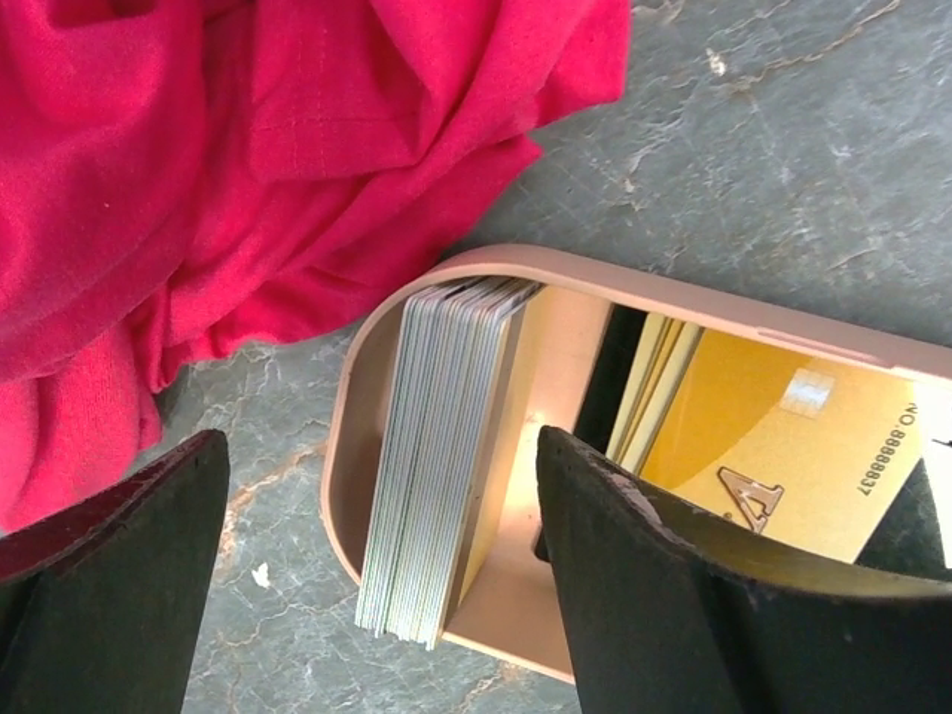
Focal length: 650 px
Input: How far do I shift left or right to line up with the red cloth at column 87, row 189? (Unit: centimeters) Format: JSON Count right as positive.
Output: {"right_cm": -5.6}
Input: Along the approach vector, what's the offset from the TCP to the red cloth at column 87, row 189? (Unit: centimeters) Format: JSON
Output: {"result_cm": 2.4}
